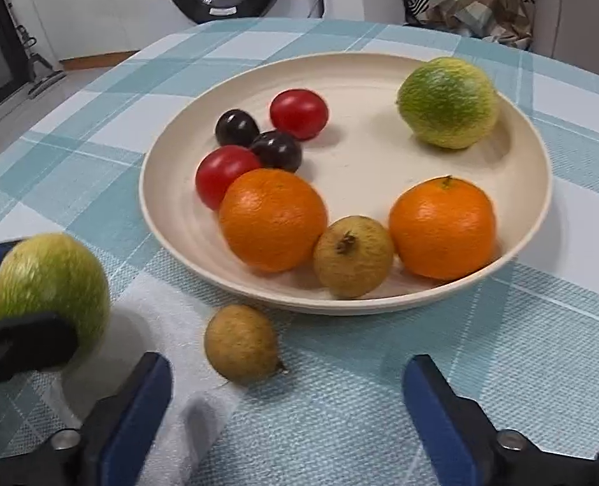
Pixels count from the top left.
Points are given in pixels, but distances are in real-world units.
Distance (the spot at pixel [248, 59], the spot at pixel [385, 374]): 29.9cm
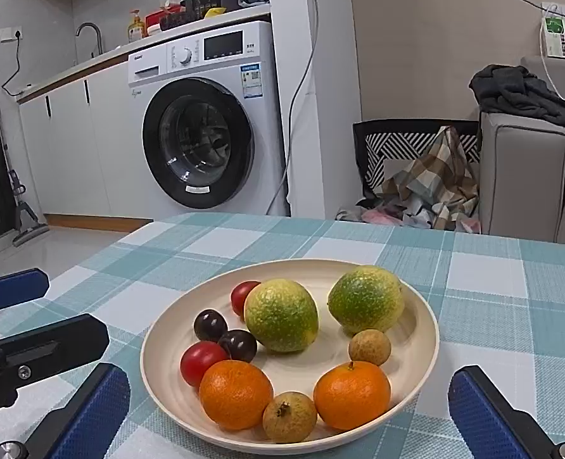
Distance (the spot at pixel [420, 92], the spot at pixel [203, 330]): 145.6cm
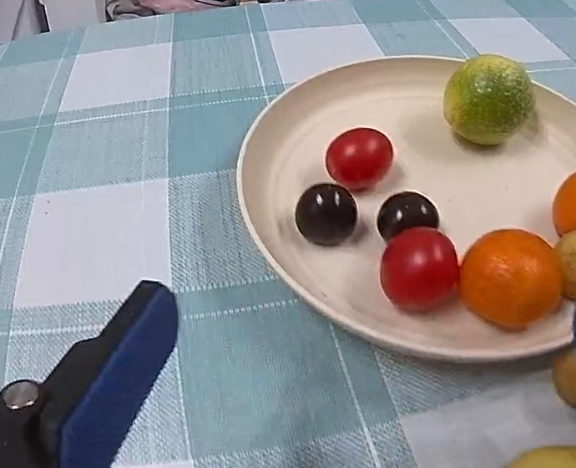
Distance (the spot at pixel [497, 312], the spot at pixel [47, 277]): 18.8cm
